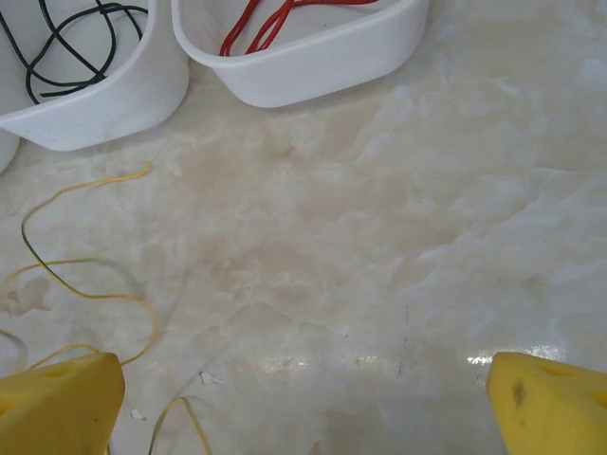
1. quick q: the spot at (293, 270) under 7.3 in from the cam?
No
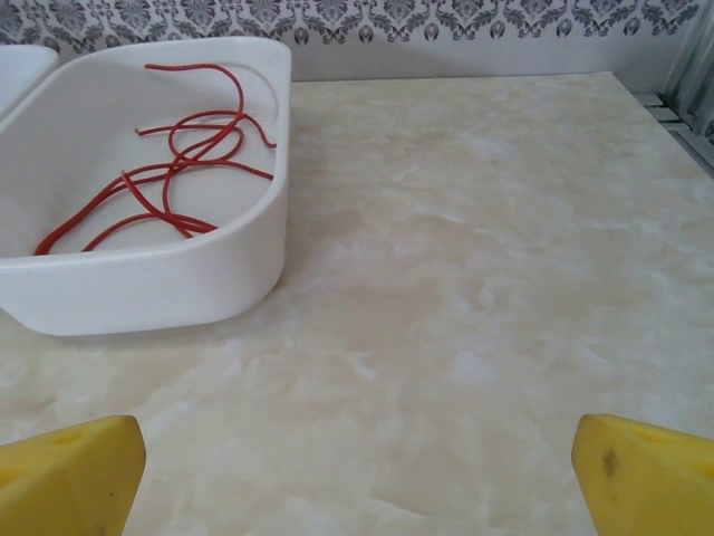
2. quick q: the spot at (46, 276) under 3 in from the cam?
No
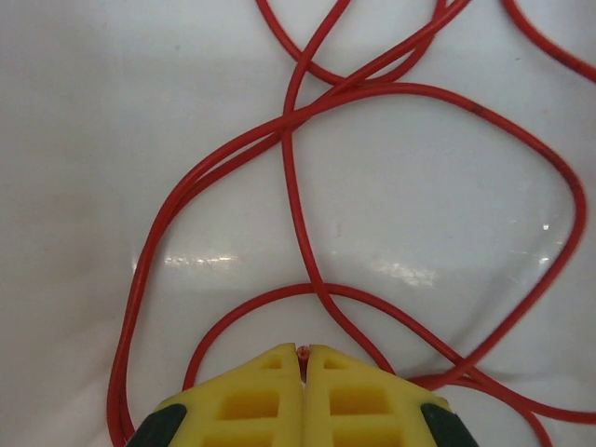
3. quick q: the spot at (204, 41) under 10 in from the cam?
Yes
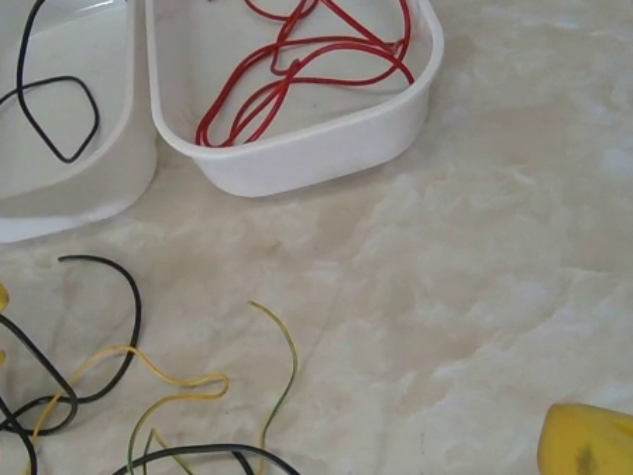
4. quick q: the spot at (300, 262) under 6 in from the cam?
No
